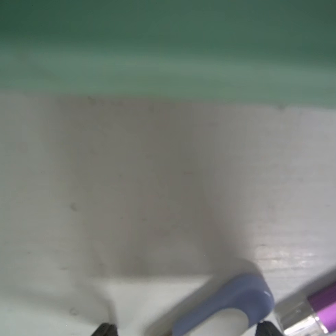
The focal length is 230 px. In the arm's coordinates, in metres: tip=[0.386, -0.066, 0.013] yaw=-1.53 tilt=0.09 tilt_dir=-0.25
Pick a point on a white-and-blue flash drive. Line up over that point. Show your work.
White-and-blue flash drive: pixel (212, 327)
Spot straight below the gripper: (190, 333)
Offset right in the picture ≈ 0.008 m
Offset up in the picture ≈ 0.007 m
Picture right, in the arm's axes = (cos(yaw), sin(yaw)) = (cos(-1.53), sin(-1.53)) = (0.041, -0.999)
Picture up, in the arm's axes = (-sin(yaw), cos(yaw)) = (0.999, 0.041)
Move = offset right * picture right + offset up * picture up = 0.008 * (0.041, -0.999) + 0.007 * (0.999, 0.041) = (0.007, -0.008) m
Target = tip + move = (0.386, -0.066) + (0.007, -0.008) = (0.393, -0.074) m
Length of the move = sqrt(0.007^2 + (-0.008)^2) = 0.011 m
Lined up to begin with (within 0.02 m)? 0.011 < 0.02, so yes
